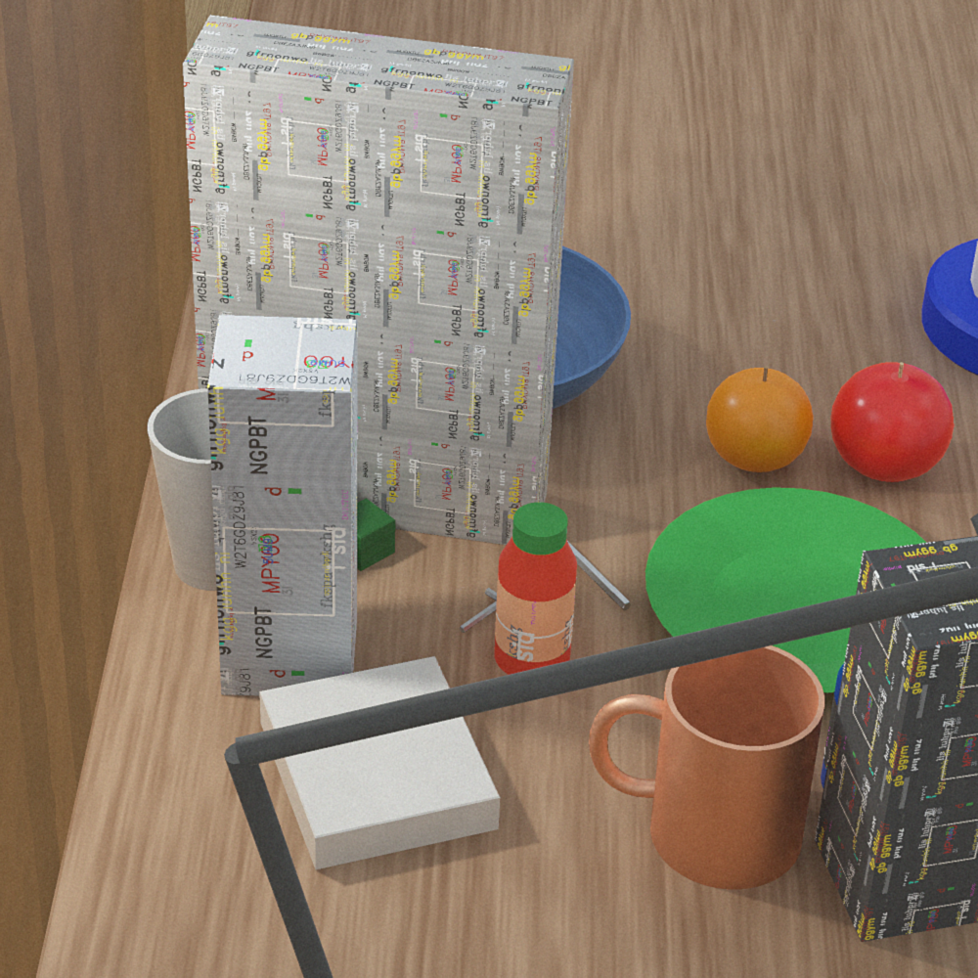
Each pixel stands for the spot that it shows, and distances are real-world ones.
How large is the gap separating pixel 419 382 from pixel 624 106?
54.5cm

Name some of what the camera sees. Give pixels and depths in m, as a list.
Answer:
- box (394, 244): 1.410 m

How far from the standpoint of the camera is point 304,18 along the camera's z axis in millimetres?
2029

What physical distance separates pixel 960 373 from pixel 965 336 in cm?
2.8

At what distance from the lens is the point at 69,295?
219.7cm

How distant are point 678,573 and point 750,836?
0.238 meters

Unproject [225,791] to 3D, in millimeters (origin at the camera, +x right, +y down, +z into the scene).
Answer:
(-142, 163, 1366)

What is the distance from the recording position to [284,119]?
4.504 ft

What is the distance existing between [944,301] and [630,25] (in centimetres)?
46.8

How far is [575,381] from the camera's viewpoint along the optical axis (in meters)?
1.577

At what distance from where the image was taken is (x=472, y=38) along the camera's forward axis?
2.013m

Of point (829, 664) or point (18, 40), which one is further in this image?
point (18, 40)

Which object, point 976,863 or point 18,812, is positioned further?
point 18,812

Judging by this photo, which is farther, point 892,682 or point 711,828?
point 711,828

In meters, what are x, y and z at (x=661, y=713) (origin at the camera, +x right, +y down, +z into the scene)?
(0.089, 0.115, 1.303)

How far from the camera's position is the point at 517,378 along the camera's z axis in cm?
145.3

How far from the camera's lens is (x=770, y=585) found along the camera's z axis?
1507 millimetres

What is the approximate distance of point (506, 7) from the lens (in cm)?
205.5
